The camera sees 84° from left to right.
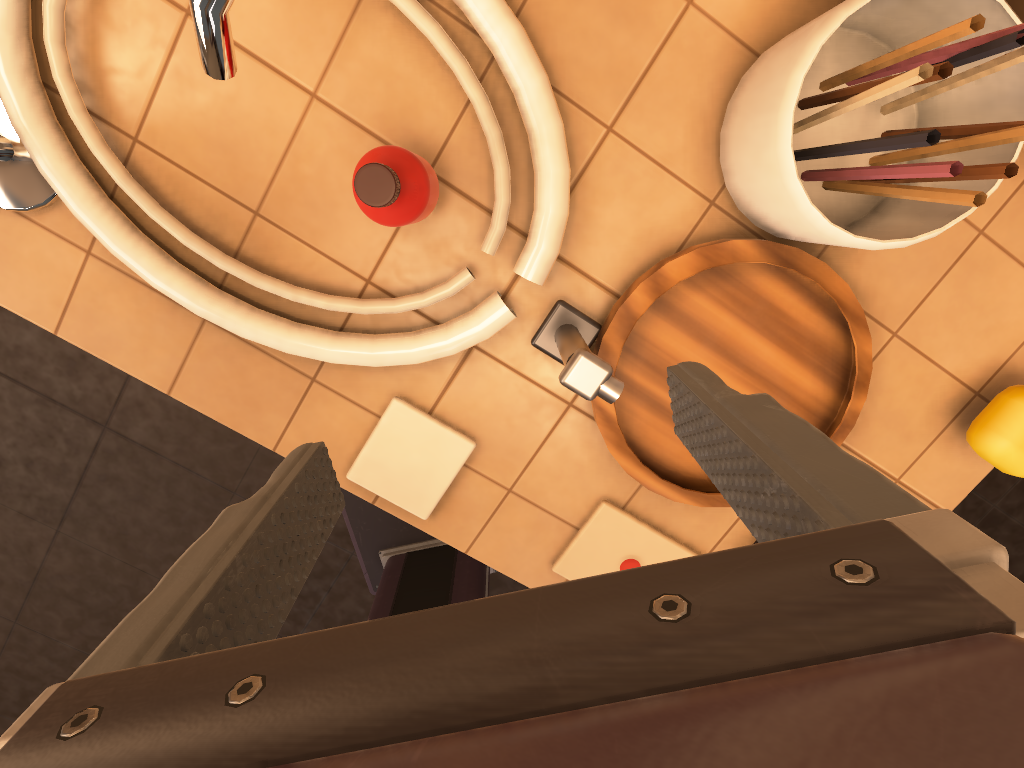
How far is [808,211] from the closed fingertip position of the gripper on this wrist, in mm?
401

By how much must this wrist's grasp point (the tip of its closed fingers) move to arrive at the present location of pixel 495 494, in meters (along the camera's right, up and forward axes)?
(-0.016, -0.115, 0.501)

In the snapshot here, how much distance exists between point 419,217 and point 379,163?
0.081 m

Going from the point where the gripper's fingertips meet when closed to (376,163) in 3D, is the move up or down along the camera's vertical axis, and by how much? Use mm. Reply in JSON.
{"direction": "up", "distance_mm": 180}

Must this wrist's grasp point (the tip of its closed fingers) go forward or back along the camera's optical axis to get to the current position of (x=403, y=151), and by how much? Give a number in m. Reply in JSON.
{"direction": "forward", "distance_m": 0.284}

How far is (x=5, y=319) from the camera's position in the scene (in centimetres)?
147.3

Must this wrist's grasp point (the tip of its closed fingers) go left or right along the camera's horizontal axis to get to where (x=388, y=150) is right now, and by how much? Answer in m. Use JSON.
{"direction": "left", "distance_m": 0.097}

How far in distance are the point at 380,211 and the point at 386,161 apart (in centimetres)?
3.9

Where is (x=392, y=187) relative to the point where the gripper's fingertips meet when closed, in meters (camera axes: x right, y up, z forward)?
(-0.086, 0.164, 0.242)

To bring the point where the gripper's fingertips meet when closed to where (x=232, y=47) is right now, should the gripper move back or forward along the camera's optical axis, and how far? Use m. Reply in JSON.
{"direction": "forward", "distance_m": 0.184}

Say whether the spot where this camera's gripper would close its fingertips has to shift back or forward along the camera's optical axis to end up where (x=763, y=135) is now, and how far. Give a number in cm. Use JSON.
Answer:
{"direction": "forward", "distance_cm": 28.7}

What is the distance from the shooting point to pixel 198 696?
68mm

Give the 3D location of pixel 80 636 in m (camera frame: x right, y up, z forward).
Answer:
(-1.338, -0.783, 1.770)

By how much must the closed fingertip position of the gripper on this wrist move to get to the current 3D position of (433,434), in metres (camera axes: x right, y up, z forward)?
(-0.086, -0.040, 0.466)

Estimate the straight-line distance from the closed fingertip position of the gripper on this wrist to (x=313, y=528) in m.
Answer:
0.062

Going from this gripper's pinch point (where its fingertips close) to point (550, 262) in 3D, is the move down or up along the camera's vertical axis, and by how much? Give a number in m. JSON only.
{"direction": "up", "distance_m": 0.140}

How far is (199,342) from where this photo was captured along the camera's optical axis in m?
0.625

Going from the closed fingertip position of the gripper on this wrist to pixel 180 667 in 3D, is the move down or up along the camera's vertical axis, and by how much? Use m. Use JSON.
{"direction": "down", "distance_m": 0.019}

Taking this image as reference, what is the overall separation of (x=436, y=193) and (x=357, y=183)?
0.375ft

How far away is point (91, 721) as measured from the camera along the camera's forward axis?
0.068m
